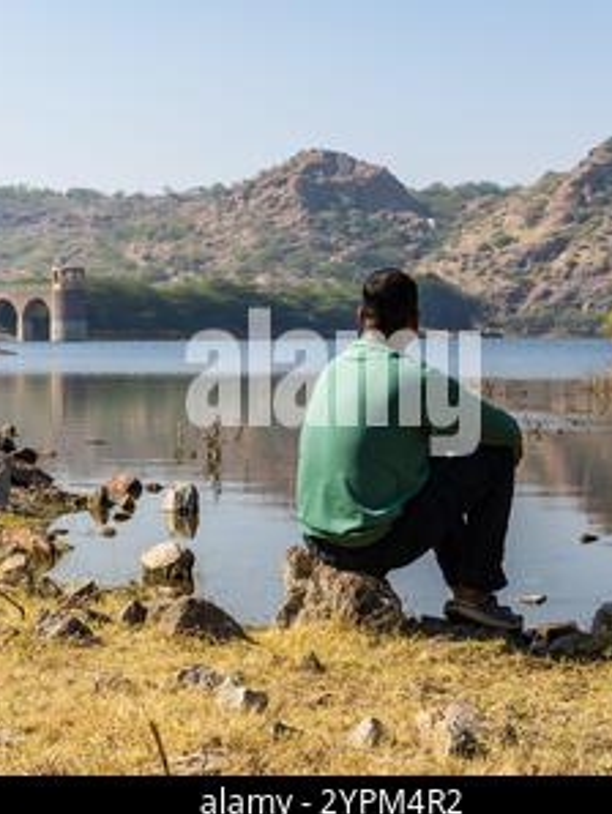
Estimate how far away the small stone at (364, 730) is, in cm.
525.0
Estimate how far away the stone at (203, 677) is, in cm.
621.1
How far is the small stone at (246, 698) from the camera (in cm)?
572.5
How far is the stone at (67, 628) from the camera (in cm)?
741.8
